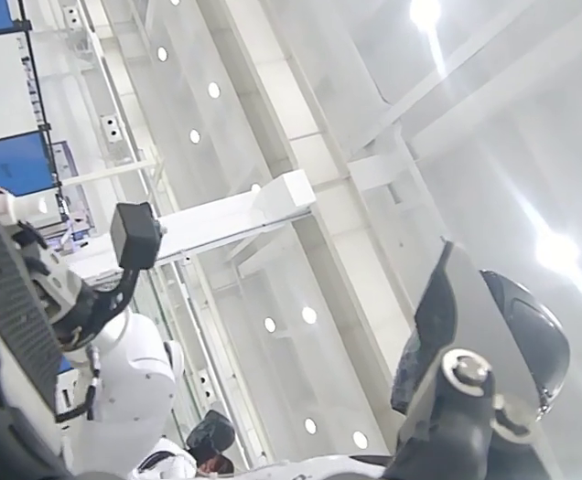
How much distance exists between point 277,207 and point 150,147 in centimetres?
260.3

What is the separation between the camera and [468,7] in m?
4.411

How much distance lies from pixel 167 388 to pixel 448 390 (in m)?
0.434

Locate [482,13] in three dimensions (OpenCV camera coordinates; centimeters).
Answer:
(183.5, -218.4, 434.4)

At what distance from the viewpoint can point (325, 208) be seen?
5847mm

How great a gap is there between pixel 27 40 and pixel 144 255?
10.837 feet

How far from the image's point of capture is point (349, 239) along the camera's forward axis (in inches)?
232.35

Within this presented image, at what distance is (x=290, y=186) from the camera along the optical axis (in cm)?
579.2

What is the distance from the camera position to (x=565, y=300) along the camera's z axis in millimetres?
4697

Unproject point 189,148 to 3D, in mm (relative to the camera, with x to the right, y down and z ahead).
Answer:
(-1642, -1510, 7016)

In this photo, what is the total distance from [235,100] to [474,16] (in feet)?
10.435

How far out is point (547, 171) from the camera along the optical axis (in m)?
4.490

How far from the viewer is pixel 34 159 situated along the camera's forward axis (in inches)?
163.63

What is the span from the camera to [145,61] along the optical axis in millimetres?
7052

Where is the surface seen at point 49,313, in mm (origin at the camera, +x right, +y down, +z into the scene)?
(-215, 67, 366)

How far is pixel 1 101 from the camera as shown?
3225 millimetres
